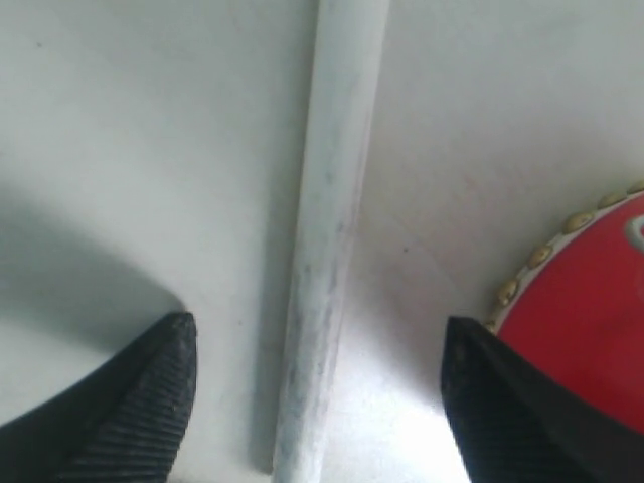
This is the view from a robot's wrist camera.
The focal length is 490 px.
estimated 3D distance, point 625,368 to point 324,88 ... 89 mm
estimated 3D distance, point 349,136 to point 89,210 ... 58 mm
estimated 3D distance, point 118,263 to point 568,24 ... 125 mm
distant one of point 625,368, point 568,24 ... Point 568,24
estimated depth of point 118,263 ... 109 mm
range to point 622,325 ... 112 mm
